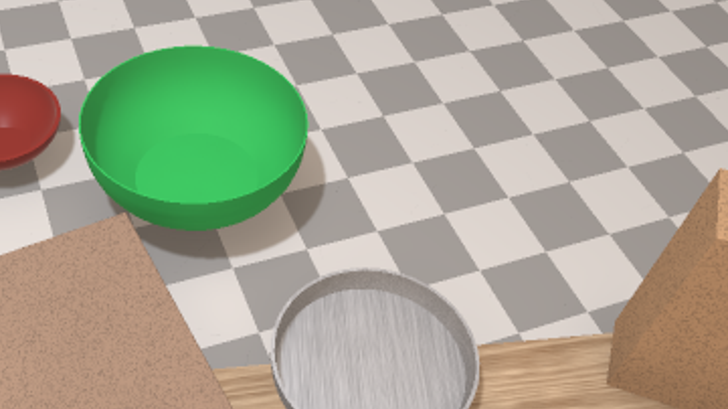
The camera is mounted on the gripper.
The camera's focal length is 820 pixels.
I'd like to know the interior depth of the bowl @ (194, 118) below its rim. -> 5 centimetres
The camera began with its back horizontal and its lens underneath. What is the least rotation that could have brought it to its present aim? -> 42 deg
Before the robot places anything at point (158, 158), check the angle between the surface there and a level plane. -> 1 deg
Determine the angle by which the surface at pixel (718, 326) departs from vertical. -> 0 deg
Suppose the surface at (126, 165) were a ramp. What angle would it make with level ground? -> 36 deg
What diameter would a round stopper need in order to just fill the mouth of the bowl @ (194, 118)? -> 14 centimetres
